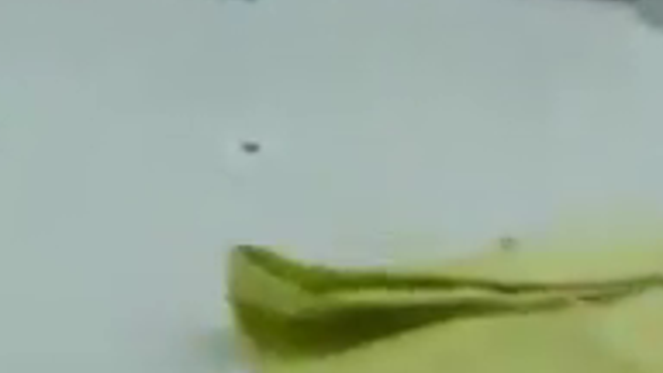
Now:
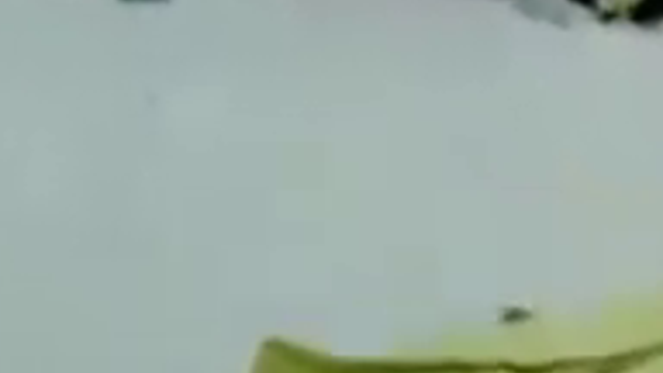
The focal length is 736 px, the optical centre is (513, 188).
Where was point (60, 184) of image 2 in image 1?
[122, 227]
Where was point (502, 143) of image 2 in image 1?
out of view
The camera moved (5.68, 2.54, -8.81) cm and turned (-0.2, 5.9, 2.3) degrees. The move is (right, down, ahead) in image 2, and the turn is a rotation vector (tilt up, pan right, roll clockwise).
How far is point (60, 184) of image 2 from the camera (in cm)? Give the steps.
Match in image 1: (122, 227)
Lens distortion: too large to triangulate
Depth by eye ≈ 35.6 cm
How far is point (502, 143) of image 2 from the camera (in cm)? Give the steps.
Match in image 1: out of view, so can't triangulate
Depth by eye ≈ 55.8 cm
